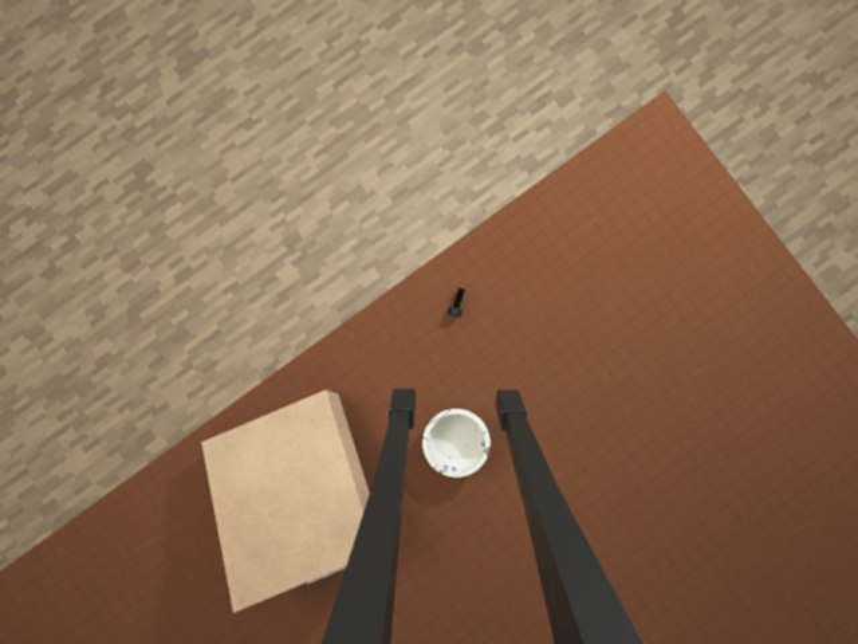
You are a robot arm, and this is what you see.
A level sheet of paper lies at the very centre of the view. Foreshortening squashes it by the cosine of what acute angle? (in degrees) Around 2 degrees
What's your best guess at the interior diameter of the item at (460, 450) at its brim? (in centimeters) Around 6 cm
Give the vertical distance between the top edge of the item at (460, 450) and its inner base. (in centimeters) Around 2 cm
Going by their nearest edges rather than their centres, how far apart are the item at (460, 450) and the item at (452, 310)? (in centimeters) Around 9 cm
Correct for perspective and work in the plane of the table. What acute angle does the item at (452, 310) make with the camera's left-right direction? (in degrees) Around 73 degrees
